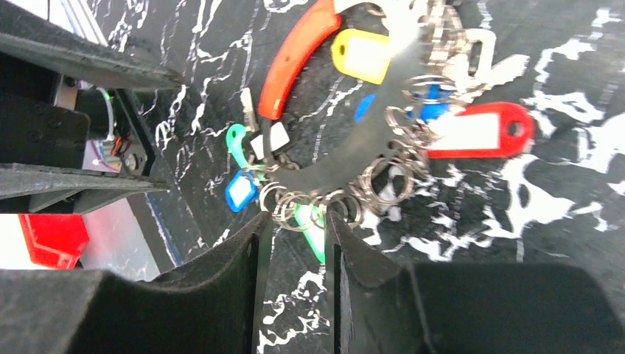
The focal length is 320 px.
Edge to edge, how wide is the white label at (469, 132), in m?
About 0.014m
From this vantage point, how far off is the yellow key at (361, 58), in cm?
About 16.0cm
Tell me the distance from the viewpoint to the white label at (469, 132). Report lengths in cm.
About 13.6cm
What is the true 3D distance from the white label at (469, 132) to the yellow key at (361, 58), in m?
About 0.064m
